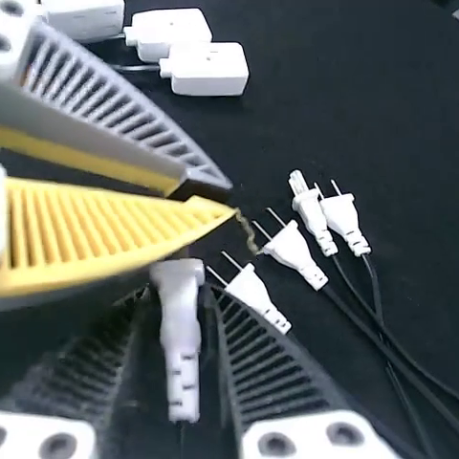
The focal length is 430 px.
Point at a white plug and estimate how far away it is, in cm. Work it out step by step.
Pixel: (179, 335)
Edge pixels: (177, 260), (177, 421)
Size in the image = 421 - 260 = 161 px
Physical size: about 4.4 cm
Depth = focal length * physical size / size in the image = 430 * 4.4 / 161 = 11.8 cm
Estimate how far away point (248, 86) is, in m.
0.28
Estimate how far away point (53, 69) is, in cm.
9.9
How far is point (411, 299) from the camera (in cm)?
24.8
